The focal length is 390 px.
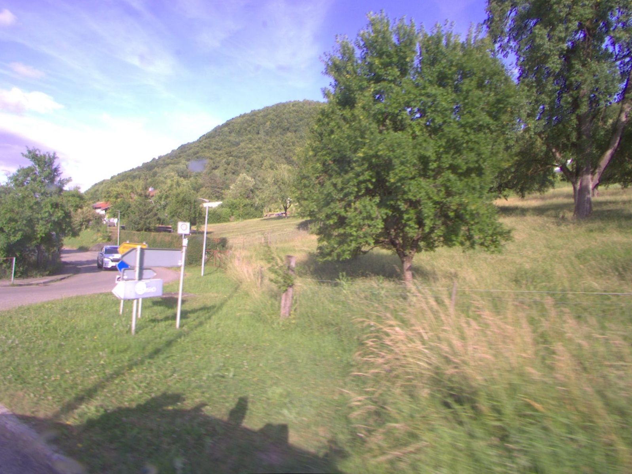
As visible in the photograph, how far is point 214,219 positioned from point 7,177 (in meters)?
51.7

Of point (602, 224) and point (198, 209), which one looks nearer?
point (602, 224)

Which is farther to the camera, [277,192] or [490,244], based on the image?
[277,192]

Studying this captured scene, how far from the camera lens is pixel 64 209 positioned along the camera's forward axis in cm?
1942

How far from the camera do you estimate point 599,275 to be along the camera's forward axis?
12.5m

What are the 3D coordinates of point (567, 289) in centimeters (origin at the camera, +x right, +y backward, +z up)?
(643, -1037, -131)

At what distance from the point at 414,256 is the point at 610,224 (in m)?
14.6

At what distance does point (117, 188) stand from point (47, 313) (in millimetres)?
57854

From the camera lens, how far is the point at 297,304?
29.7ft

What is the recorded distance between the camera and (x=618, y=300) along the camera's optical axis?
8.27m

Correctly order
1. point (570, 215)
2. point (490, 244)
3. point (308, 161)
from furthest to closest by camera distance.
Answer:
1. point (570, 215)
2. point (308, 161)
3. point (490, 244)

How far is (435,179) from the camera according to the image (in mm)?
11014

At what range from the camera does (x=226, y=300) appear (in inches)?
480

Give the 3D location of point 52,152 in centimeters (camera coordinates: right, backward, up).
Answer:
(-1433, -2032, 442)

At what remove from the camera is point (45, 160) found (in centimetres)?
1985

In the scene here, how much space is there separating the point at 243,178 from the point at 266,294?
6993 centimetres

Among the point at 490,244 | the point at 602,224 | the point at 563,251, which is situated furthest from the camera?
the point at 602,224

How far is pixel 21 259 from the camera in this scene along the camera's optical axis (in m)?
18.5

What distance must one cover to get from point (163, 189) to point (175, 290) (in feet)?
178

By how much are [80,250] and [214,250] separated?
99.7 feet

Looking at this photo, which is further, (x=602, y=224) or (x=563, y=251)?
(x=602, y=224)

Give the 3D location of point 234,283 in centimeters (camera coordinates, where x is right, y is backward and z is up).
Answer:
(-345, -1602, -189)

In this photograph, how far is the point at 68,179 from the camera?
21.4 m
